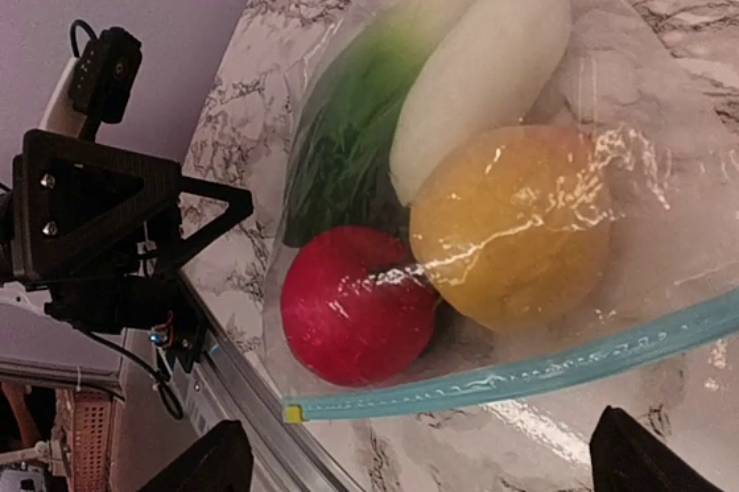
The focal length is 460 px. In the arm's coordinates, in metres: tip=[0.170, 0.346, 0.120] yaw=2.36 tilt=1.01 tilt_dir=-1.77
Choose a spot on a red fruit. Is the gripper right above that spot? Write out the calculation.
Red fruit: at (354, 305)
Going straight down, the gripper lands at: (590, 397)
Gap right in the picture ~ -0.075 m
Gap up in the picture ~ 0.043 m
Picture right, in the arm's axes = (cos(yaw), sin(yaw)) = (cos(2.36), sin(2.36)) = (-0.710, 0.704)
Picture up, in the arm's axes = (-sin(yaw), cos(yaw)) = (-0.704, -0.710)
Move = gap right * picture right + gap up * picture up = -0.075 * (-0.710, 0.704) + 0.043 * (-0.704, -0.710) = (0.023, -0.083) m
Target = tip + move = (0.170, 0.346) + (0.023, -0.083) = (0.193, 0.263) m
Length of the move = sqrt(0.023**2 + (-0.083)**2) = 0.086 m
Lined up (within 0.02 m)? 0.086 >= 0.02, so no
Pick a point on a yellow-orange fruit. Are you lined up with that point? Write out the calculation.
Yellow-orange fruit: at (512, 226)
Going straight down, the gripper lands at: (590, 397)
Gap right in the picture ~ 0.002 m
Gap up in the picture ~ 0.060 m
Picture right, in the arm's axes = (cos(yaw), sin(yaw)) = (cos(2.36), sin(2.36)) = (-0.710, 0.704)
Picture up, in the arm's axes = (-sin(yaw), cos(yaw)) = (-0.704, -0.710)
Move = gap right * picture right + gap up * picture up = 0.002 * (-0.710, 0.704) + 0.060 * (-0.704, -0.710) = (-0.044, -0.041) m
Target = tip + move = (0.170, 0.346) + (-0.044, -0.041) = (0.126, 0.305) m
Length of the move = sqrt((-0.044)**2 + (-0.041)**2) = 0.060 m
Lined up (within 0.02 m)? 0.060 >= 0.02, so no
